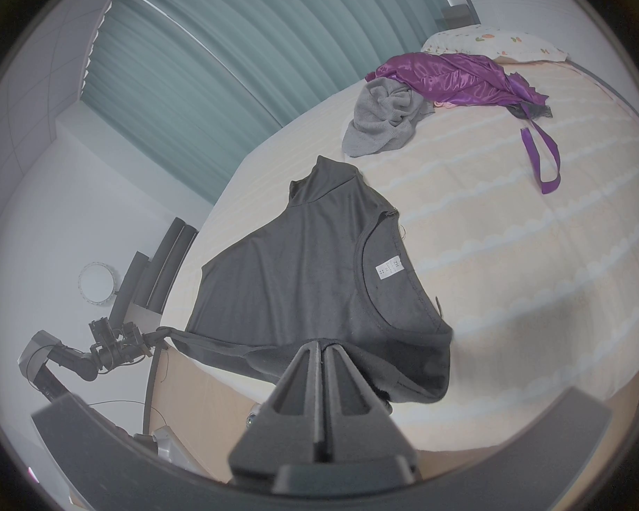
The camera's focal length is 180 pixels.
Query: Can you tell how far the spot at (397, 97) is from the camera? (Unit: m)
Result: 0.267 meters
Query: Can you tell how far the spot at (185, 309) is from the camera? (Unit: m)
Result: 0.548 meters
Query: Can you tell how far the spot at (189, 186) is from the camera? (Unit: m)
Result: 2.101 meters
